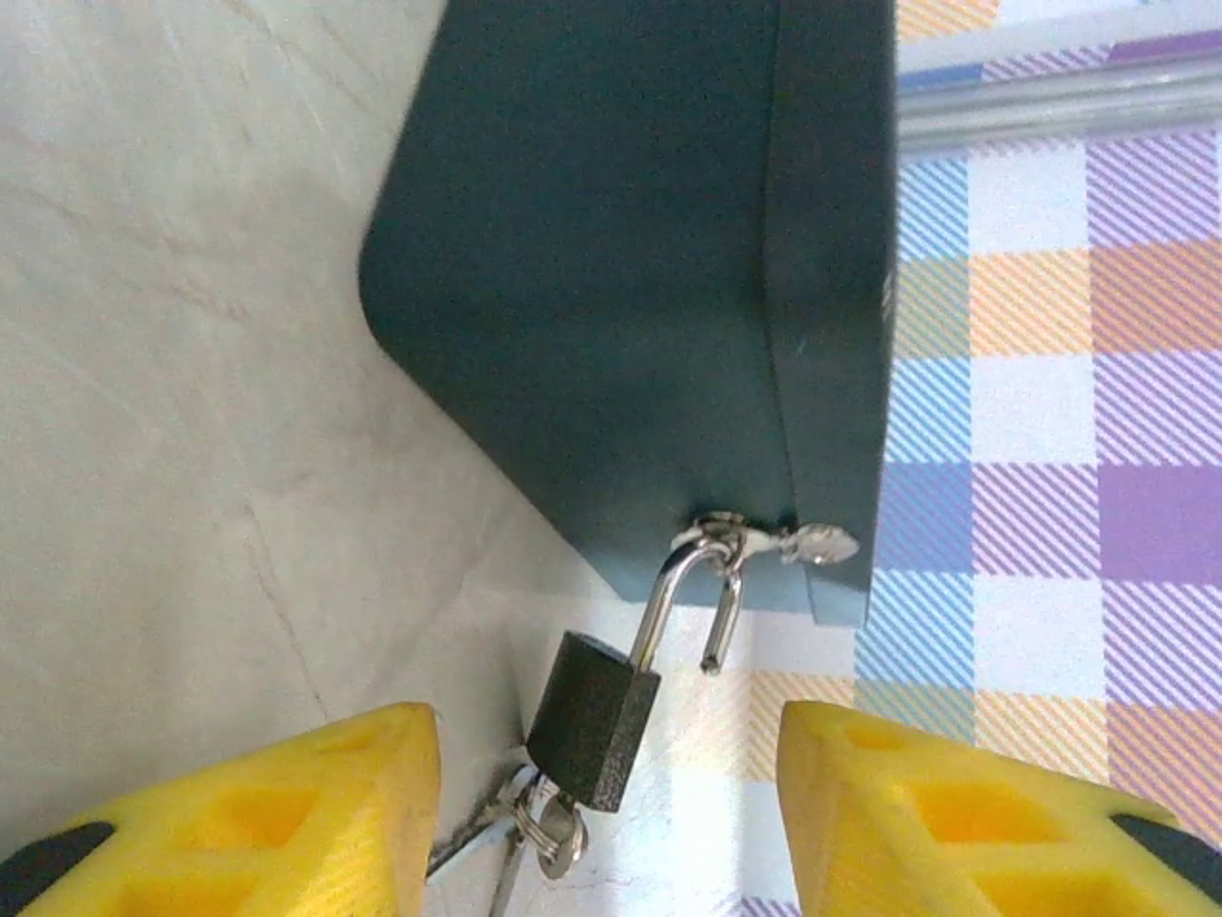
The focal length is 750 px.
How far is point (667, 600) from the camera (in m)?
0.15
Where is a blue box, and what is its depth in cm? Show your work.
Pixel: (611, 287)
Edges: (365, 312), (894, 312)
Size in pixels = 894 - 365 = 529 px
Actual size ≈ 7.3 cm
Depth = focal length · actual size / size in pixels = 750 · 7.3 / 529 = 10.3 cm
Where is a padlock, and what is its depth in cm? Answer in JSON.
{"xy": [608, 723], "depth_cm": 14.8}
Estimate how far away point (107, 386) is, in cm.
7.3
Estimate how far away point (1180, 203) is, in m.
0.58
